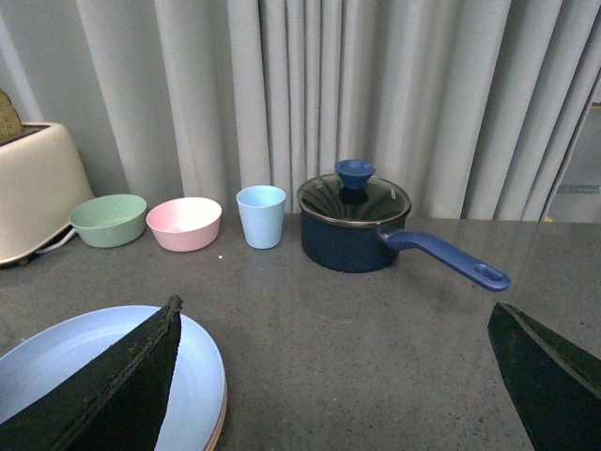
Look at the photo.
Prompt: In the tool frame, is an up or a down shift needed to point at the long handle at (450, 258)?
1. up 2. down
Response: 2.

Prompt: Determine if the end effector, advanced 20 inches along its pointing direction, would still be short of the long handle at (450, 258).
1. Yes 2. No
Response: 2.

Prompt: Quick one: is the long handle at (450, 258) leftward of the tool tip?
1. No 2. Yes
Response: 1.

